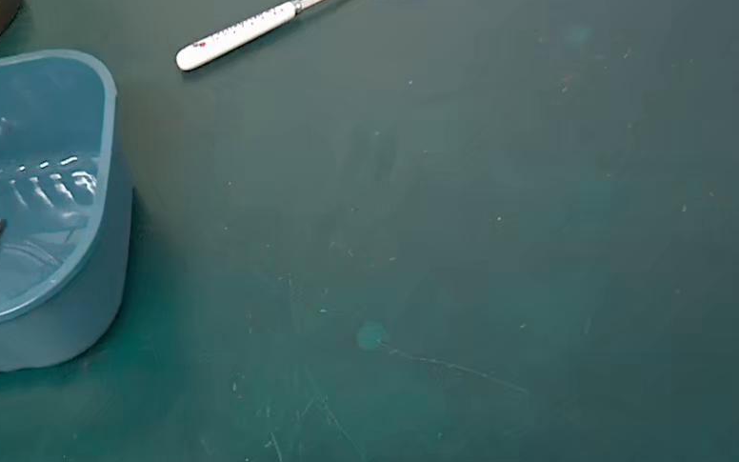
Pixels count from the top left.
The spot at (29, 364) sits 0.280m from the camera.
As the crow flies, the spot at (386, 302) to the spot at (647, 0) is 0.259m.
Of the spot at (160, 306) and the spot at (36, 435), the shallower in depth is the spot at (36, 435).
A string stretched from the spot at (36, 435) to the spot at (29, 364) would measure 0.033m.
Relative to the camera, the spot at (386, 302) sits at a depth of 0.329m.
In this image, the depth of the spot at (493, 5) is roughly 0.475m.
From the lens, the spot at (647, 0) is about 0.472m away.
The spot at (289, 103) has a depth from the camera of 0.421m.
